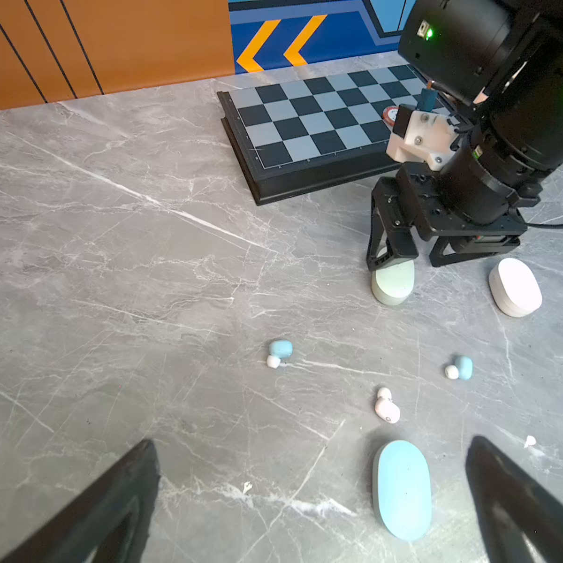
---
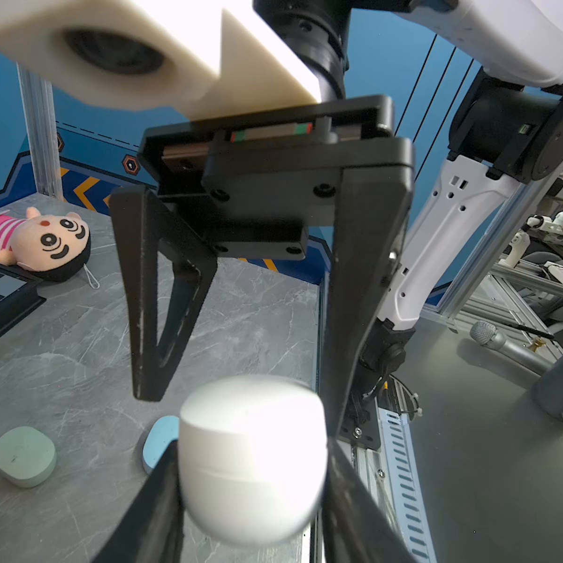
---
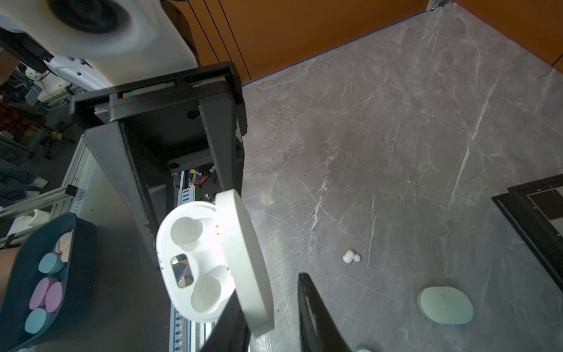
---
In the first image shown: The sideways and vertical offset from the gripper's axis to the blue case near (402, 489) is 6.8 centimetres right and 14.9 centimetres down.
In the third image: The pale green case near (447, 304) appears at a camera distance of 26.4 centimetres.
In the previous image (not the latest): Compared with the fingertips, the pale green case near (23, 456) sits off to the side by 22.2 centimetres left.
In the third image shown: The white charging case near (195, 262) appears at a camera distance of 8.9 centimetres.
